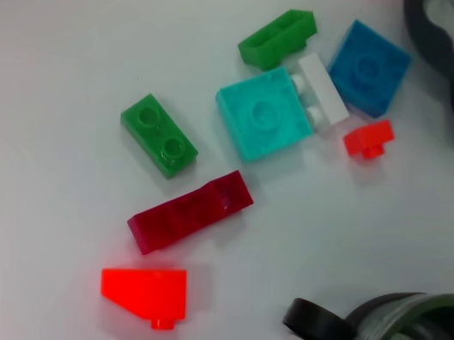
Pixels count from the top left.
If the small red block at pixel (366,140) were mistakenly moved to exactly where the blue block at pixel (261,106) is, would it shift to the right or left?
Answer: left
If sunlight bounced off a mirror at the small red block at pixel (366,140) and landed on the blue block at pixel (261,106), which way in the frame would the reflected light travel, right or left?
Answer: left
